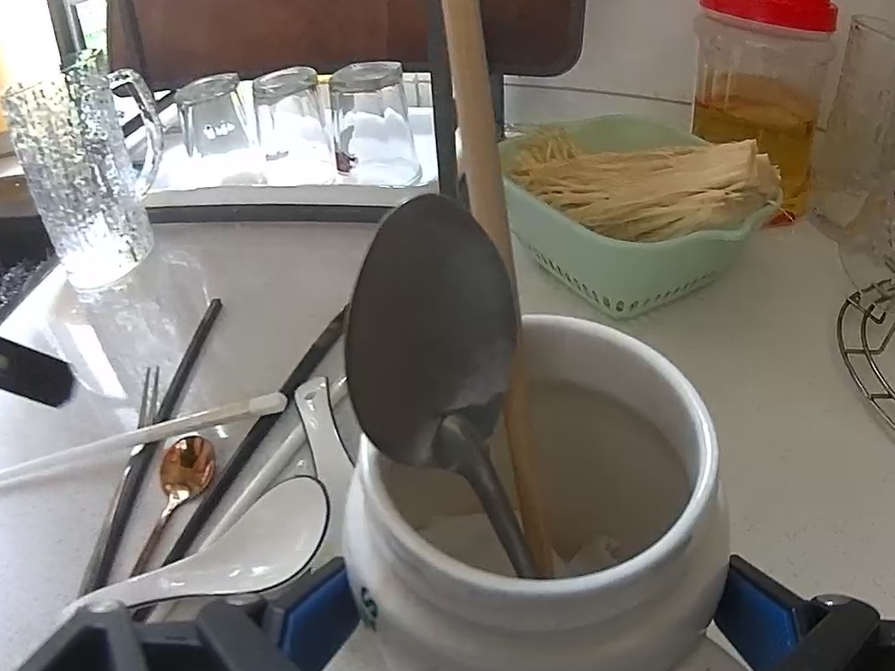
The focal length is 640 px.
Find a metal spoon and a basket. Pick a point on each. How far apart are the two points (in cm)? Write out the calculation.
Metal spoon: at (430, 341), depth ~ 9.7 cm
Basket: at (636, 229), depth ~ 30.5 cm
Gap across the image ~ 10.6 cm
Depth gap = 30.5 - 9.7 = 20.8 cm
Total distance = sqrt(gap across the image**2 + depth gap**2) = sqrt(10.6**2 + 20.8**2) = 23.3 cm
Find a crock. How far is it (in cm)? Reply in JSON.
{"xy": [609, 622], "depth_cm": 9.6}
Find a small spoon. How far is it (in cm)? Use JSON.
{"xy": [185, 465], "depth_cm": 26.0}
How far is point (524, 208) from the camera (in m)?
0.315
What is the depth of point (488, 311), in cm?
10.0
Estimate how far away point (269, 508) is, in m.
0.249
